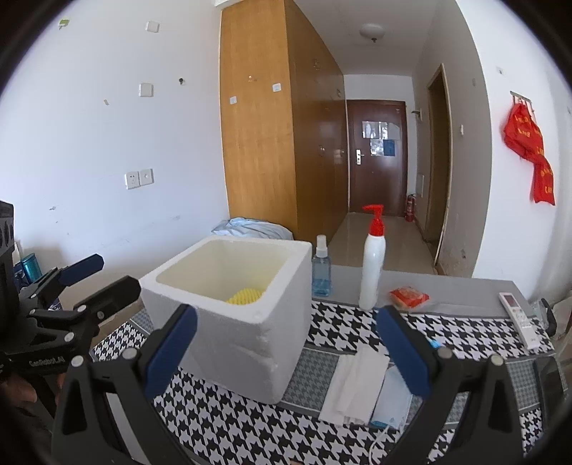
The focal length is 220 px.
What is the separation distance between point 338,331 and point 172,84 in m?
1.525

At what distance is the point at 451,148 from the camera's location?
139.5 centimetres

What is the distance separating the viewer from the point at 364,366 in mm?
260

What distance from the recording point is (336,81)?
2.383 meters

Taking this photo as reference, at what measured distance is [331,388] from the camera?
0.241 meters

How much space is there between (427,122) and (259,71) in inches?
87.53

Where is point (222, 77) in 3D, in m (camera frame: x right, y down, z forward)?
(-0.496, -1.289, 1.289)

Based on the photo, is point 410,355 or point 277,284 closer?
point 410,355

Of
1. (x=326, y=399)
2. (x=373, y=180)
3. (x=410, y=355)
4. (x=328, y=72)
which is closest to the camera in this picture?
(x=410, y=355)

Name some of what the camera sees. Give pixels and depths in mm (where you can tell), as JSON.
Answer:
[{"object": "white pump bottle", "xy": [372, 272], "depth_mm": 361}, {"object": "yellow foam net", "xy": [245, 296]}, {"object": "white foam box", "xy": [236, 315], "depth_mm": 173}, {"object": "remote", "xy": [518, 318]}, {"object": "houndstooth cloth", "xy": [343, 322], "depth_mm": 371}, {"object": "blue spray bottle", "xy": [321, 274], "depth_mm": 441}]

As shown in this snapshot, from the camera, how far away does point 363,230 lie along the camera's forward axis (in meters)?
2.923

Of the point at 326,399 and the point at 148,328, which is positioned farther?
the point at 148,328

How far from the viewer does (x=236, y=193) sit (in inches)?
64.55

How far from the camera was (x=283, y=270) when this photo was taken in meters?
0.241

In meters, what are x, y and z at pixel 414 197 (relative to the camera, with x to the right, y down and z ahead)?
(2.091, -0.751, 3.098)

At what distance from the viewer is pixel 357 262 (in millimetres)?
2107

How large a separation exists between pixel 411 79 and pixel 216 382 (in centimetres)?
427.1

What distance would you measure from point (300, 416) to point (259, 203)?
1491 millimetres
